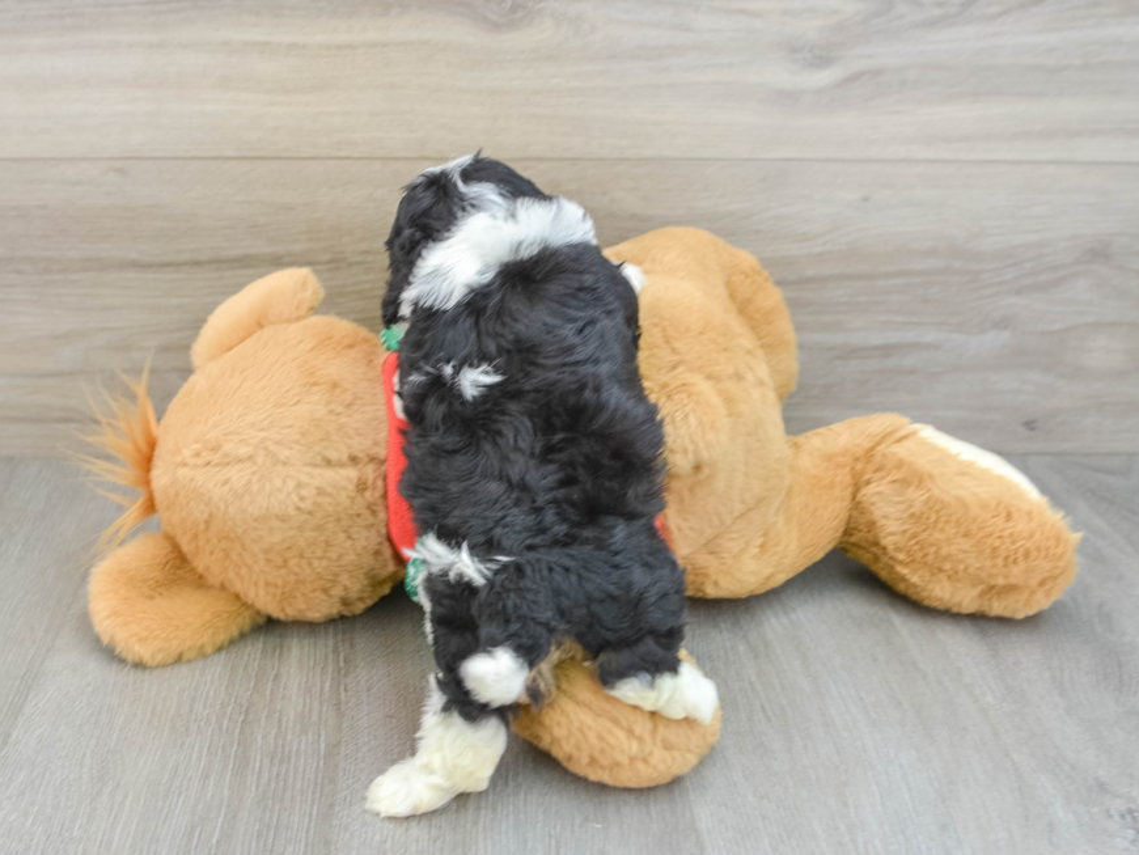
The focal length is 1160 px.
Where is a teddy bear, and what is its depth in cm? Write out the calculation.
Pixel: (729, 487)
Opposite edges: (85, 464), (1075, 534)
Apparent size = sqrt((1075 - 85)^2 + (534 - 464)^2) = 992 px
Real size: about 51.2 cm
Distance from the camera = focal length * real size / apparent size = 1160 * 51.2 / 992 = 59.9 cm
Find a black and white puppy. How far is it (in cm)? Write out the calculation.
Pixel: (525, 470)
Opposite edges: (483, 784), (504, 166)
Apparent size = sqrt((504 - 483)^2 + (784 - 166)^2) = 618 px
Real size: about 26.6 cm
Distance from the camera = focal length * real size / apparent size = 1160 * 26.6 / 618 = 49.9 cm
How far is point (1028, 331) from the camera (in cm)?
74.3
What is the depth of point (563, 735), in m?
0.52
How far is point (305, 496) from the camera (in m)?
0.57
